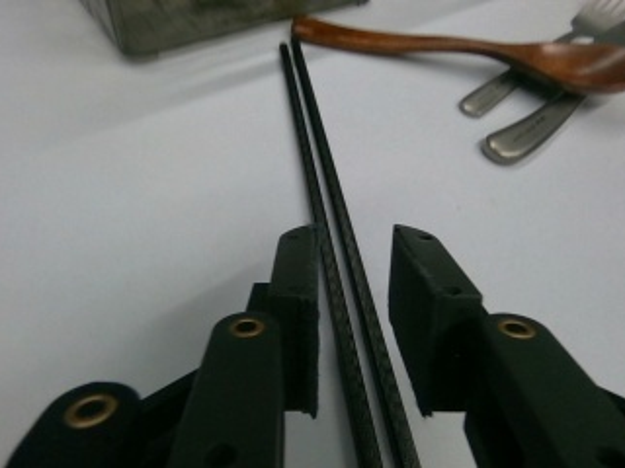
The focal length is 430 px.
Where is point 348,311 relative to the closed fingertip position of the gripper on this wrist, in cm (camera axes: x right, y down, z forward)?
(0.1, 1.8, 2.5)

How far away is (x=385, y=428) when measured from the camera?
0.404ft

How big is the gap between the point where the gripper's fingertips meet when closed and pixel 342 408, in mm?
46

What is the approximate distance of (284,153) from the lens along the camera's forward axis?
17.8 centimetres

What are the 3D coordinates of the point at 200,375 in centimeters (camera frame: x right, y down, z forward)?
(-1.6, 2.0, 5.9)

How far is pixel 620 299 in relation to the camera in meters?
0.160

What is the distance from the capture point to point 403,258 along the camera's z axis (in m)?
0.092

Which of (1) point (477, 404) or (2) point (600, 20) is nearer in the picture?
(1) point (477, 404)

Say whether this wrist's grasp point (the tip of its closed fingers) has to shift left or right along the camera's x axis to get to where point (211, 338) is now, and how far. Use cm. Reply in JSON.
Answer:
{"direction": "left", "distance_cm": 2.7}

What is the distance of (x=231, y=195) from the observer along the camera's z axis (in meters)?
0.162

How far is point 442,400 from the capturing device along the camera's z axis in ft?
0.259

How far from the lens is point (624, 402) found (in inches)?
2.43

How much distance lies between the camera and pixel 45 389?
11.8 centimetres

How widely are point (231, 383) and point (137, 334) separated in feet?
0.276

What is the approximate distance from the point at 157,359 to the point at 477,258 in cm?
11.8

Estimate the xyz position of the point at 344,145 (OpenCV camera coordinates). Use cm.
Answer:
(1.4, -3.9, 18.5)

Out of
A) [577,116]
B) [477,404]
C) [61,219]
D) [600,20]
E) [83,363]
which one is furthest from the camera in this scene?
[600,20]

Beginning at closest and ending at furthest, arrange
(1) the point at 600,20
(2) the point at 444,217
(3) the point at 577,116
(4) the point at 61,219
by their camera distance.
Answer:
(4) the point at 61,219 < (2) the point at 444,217 < (3) the point at 577,116 < (1) the point at 600,20

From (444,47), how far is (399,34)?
0.080ft

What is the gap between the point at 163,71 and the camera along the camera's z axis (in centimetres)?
19.4

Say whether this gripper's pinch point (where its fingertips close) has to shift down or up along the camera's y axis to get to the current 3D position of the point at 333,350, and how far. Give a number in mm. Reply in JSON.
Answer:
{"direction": "down", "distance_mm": 29}

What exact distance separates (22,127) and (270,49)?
0.381ft

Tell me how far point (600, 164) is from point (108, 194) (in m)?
0.220

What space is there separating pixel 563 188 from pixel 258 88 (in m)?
0.147

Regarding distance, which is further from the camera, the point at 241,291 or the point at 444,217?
the point at 444,217

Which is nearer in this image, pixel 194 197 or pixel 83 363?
pixel 83 363

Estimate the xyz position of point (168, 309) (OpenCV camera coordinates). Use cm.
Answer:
(-4.6, 2.4, 13.5)
